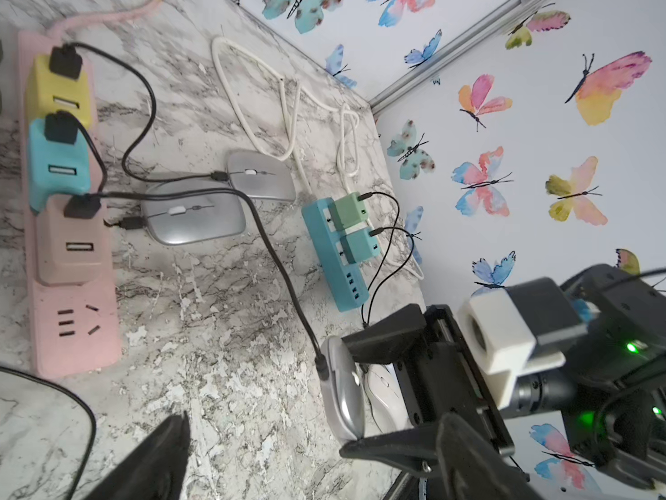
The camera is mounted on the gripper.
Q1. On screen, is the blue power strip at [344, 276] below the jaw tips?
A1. No.

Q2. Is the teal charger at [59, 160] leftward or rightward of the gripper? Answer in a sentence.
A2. Aligning the TCP with the teal charger at [59, 160] requires a shift to the left.

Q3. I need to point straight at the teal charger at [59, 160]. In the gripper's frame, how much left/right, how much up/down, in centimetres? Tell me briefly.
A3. Shift 14.1 centimetres left and 5.5 centimetres up.

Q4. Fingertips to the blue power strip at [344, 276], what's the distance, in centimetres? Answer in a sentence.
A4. Right now, the blue power strip at [344, 276] is 35.1 centimetres from the gripper tips.

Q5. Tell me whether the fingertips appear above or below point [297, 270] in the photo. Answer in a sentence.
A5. The fingertips appear below point [297, 270] in the photo.

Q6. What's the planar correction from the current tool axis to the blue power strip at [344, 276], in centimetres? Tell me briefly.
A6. Move 5.4 centimetres right and 13.8 centimetres down.

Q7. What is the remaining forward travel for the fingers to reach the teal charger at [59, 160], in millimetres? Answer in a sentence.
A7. Along the gripper's pointing direction, the teal charger at [59, 160] lies ahead of the fingertips by 114 millimetres.

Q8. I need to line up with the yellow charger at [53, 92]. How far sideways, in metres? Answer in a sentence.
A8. Measured left/right from the fingertips, the yellow charger at [53, 92] sits 0.150 metres left.

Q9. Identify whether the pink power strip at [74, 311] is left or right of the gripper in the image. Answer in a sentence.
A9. Relative to the gripper, the pink power strip at [74, 311] is on the left.

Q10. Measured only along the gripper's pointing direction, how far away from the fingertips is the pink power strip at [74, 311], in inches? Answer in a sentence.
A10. Looking down the gripper's axis, the fingertips are behind the pink power strip at [74, 311] by 3.8 inches.

